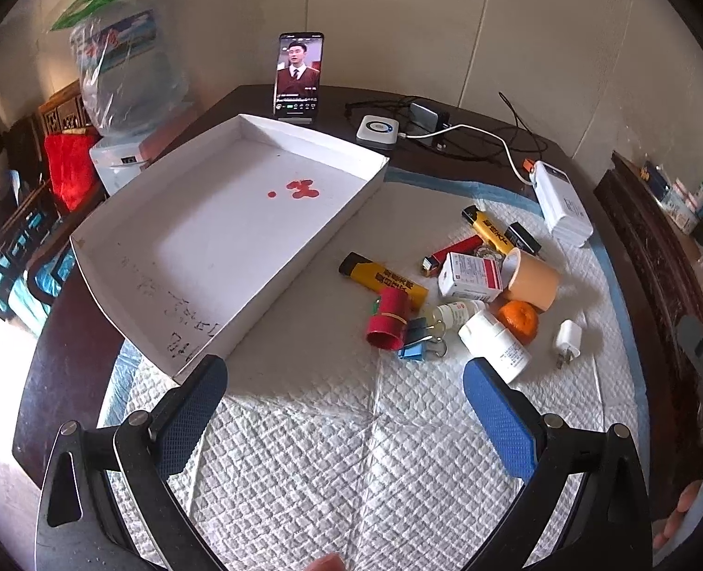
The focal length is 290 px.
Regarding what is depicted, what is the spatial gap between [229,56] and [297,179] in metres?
0.555

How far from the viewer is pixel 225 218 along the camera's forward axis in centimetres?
28.0

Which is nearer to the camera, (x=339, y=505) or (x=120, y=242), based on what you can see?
(x=339, y=505)

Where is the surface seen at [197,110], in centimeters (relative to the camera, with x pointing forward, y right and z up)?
(62.6, -44.3, 50.8)

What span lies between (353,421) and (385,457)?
0.035m

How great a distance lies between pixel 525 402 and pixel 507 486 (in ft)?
0.516

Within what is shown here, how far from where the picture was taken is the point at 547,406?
0.632 ft

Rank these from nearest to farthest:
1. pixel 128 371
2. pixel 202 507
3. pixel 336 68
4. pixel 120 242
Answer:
pixel 202 507, pixel 128 371, pixel 120 242, pixel 336 68

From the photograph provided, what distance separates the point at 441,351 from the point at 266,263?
17.1cm

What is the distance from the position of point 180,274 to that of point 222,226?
7.0 centimetres

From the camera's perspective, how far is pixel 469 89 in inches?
21.05

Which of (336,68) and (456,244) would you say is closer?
(456,244)

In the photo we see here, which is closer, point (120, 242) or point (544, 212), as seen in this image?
point (120, 242)

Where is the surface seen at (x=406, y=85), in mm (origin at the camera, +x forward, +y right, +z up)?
(560, 137, 484)

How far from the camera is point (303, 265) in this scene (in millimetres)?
243

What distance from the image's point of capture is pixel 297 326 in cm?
22.4

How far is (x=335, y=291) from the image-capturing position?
0.802 ft

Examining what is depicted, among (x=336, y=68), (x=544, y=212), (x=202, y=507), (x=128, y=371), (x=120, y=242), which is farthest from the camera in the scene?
(x=336, y=68)

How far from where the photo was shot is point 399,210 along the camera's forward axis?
0.309 m

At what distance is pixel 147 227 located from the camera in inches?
10.48

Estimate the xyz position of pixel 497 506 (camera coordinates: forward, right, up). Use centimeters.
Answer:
(14.7, 11.2, -16.8)

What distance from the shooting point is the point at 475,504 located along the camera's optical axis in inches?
5.88

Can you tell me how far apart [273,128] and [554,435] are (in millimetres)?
426
